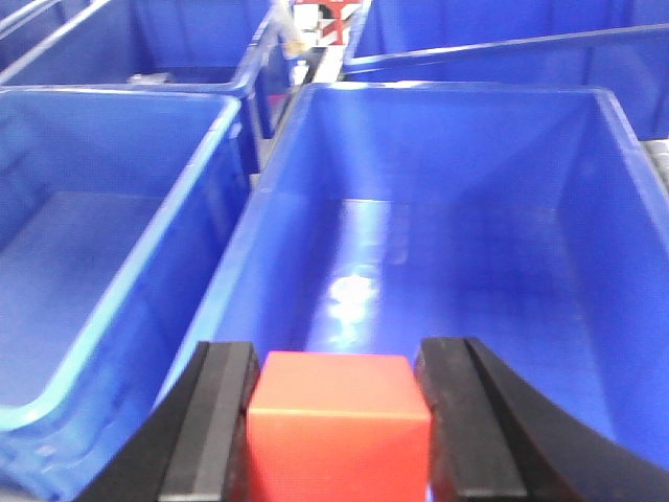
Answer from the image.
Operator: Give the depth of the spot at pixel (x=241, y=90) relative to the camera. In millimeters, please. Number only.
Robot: 637
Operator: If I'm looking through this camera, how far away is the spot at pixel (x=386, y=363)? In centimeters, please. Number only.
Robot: 11.2
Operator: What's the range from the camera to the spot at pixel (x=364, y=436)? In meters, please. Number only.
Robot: 0.090
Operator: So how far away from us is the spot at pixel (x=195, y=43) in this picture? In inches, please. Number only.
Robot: 42.2
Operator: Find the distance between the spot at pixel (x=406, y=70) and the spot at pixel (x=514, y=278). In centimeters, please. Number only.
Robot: 31.7
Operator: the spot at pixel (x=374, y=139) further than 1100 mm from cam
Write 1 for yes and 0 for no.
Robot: 0
